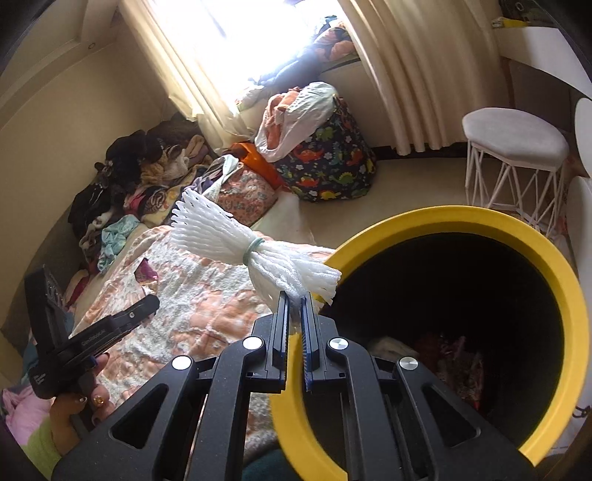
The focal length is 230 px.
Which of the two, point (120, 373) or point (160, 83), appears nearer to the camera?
point (120, 373)

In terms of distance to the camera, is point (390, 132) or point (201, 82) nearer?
point (390, 132)

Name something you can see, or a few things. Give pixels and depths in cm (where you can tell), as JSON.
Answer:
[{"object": "yellow trash bin", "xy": [462, 222], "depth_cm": 17.6}, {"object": "white wire stool", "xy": [514, 148]}]

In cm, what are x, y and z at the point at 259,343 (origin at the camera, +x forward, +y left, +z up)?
(7.9, 1.3, -3.8)

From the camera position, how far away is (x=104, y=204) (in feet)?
4.150

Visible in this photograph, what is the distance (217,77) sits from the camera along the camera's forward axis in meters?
1.272

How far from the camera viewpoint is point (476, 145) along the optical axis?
38.9 cm

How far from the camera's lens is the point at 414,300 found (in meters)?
0.239

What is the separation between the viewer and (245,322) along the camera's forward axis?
244 mm

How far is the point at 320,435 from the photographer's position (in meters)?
0.127

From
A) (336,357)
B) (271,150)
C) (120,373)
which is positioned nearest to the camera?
(336,357)

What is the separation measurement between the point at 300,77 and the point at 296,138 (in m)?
0.488

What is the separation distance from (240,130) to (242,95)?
0.945 feet

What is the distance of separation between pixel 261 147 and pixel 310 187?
0.328 m

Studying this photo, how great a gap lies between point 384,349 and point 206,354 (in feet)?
0.678

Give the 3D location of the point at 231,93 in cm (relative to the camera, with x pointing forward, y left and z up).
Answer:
(142.1, 48.1, 114.6)

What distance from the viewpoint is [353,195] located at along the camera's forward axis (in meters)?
1.135

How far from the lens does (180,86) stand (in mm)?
1324
